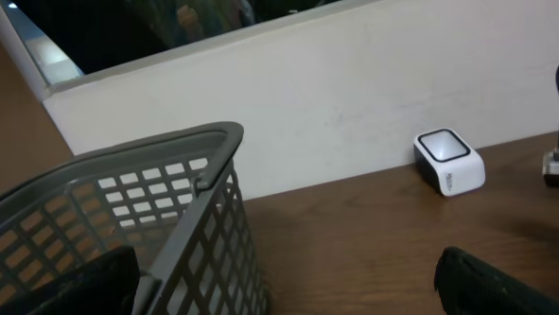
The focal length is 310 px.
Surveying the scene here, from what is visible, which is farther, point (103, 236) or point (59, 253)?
point (103, 236)

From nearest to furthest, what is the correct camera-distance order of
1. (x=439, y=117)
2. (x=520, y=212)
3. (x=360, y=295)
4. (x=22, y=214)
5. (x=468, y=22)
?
(x=22, y=214) < (x=360, y=295) < (x=520, y=212) < (x=468, y=22) < (x=439, y=117)

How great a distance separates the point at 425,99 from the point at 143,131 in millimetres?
612

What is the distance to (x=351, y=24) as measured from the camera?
58.1cm

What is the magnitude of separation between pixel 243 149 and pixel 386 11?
40.3 cm

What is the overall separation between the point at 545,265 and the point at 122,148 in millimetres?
572

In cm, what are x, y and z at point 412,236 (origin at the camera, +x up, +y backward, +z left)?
(-13.0, -49.8, -21.9)

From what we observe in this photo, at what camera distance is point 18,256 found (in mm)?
354

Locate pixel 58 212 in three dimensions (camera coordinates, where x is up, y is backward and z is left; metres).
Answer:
(-0.070, -0.395, 0.283)

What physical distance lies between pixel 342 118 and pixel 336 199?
17.2cm

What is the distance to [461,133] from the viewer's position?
660 millimetres

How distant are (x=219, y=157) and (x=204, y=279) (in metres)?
0.102

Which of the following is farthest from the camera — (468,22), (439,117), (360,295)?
(439,117)

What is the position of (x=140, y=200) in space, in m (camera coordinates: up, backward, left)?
(-0.057, -0.415, 0.186)

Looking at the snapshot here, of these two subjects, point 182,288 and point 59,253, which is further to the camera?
point 59,253

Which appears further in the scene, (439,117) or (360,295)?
(439,117)

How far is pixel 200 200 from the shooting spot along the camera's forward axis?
0.754 feet

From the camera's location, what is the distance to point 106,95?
657mm

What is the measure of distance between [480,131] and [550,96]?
147 mm

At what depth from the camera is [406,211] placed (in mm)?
556

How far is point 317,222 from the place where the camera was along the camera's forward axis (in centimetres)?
59.6

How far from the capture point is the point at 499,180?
0.561 m

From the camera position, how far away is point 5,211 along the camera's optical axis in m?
0.344
